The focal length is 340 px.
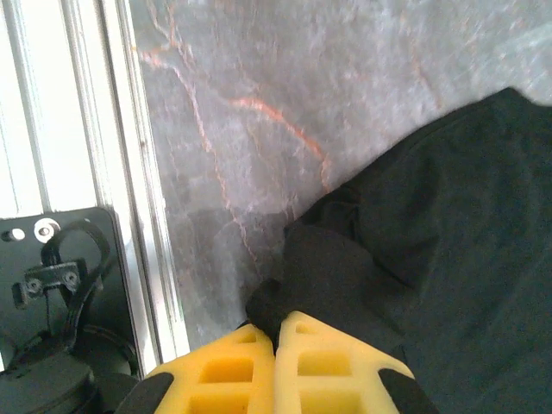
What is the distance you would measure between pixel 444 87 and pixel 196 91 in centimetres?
20.8

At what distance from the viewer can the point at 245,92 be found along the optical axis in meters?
0.235

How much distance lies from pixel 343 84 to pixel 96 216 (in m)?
0.196

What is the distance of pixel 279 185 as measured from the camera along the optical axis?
246mm

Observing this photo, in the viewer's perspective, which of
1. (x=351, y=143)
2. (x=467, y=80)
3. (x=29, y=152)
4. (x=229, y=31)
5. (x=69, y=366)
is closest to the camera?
(x=69, y=366)

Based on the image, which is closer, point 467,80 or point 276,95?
point 276,95

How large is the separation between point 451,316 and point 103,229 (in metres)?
0.259

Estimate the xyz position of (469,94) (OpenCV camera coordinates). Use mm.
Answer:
(173, -99, 294)

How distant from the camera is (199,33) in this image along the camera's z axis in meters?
0.225

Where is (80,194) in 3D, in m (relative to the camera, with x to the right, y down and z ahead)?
(-0.116, -0.008, 0.204)

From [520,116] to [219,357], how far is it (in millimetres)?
351

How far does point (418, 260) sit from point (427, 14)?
20.3 cm

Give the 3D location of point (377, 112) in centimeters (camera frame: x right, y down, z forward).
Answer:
(8.3, -7.5, 26.7)

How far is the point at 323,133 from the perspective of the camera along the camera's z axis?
0.254 meters

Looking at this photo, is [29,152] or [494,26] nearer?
[29,152]

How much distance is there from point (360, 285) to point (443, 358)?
0.345 ft

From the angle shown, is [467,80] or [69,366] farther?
[467,80]

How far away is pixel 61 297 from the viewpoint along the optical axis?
195 millimetres

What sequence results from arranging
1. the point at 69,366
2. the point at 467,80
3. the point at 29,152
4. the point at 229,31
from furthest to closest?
1. the point at 467,80
2. the point at 229,31
3. the point at 29,152
4. the point at 69,366

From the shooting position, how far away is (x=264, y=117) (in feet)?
0.787

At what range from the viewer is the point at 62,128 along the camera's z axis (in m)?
0.199

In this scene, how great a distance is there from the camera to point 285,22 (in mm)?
242

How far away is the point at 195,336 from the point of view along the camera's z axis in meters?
0.232
